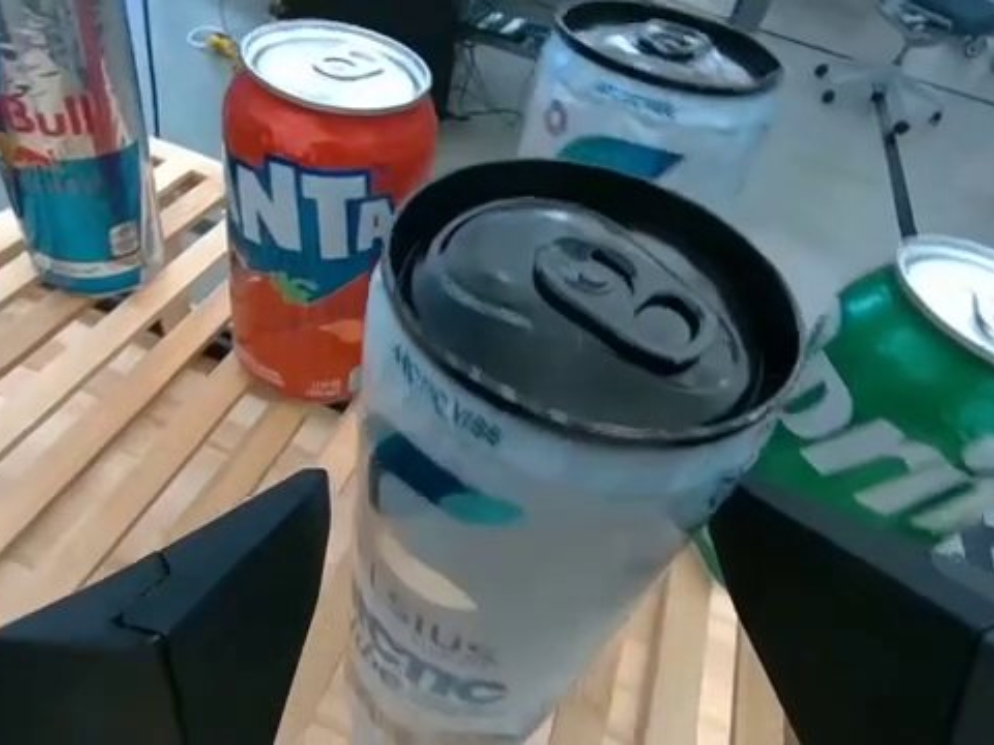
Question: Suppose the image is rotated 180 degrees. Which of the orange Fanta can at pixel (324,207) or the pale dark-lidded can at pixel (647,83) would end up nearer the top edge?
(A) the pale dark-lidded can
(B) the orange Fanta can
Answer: (B) the orange Fanta can

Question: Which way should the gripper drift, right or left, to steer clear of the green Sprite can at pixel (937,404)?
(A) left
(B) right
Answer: (A) left

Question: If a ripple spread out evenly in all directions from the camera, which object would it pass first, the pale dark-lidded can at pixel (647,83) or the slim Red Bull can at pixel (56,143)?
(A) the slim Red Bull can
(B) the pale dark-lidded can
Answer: (B) the pale dark-lidded can

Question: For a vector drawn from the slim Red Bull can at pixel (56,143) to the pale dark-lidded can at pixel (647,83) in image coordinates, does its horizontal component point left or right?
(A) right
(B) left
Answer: (A) right

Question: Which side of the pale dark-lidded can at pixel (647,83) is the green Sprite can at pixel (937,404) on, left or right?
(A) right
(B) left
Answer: (A) right

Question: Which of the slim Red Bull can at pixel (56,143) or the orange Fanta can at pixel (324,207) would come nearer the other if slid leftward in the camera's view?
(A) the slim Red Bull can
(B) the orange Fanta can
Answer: (B) the orange Fanta can

